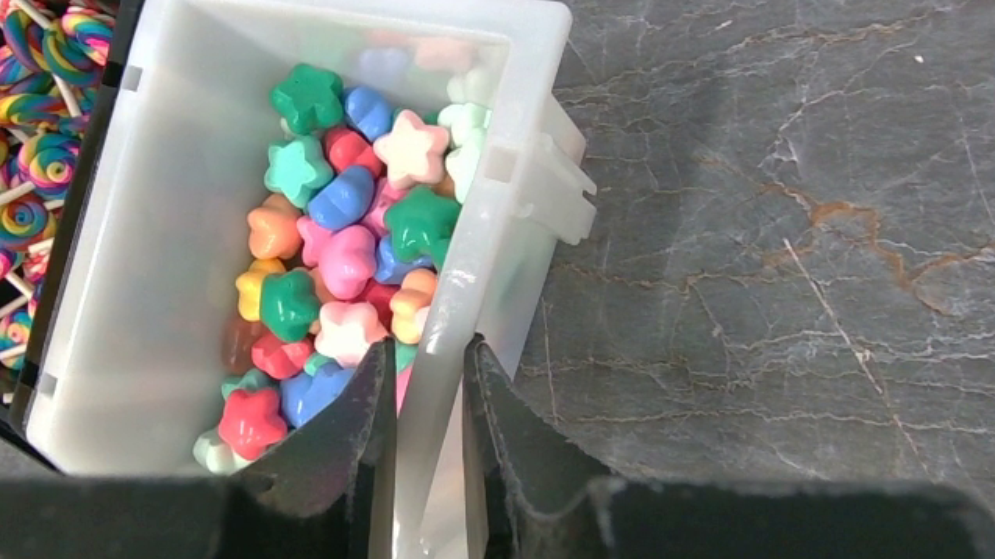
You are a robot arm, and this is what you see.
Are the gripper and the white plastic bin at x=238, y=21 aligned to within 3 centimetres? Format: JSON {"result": false}
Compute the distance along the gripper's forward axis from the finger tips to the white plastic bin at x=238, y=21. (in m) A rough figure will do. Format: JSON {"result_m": 0.10}
